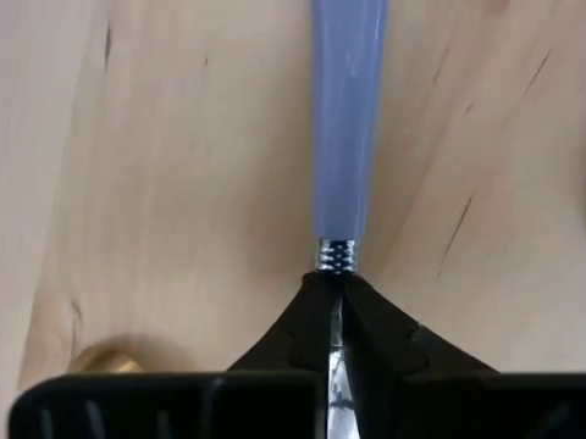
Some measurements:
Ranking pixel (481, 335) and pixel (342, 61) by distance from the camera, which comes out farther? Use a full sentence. When pixel (481, 335) and pixel (342, 61) are compared by camera distance, the farther is pixel (481, 335).
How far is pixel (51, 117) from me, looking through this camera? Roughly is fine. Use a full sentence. The photo places pixel (51, 117) at a depth of 102 millimetres.
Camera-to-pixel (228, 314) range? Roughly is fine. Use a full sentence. Looking through the camera, pixel (228, 314) is about 116 millimetres away.
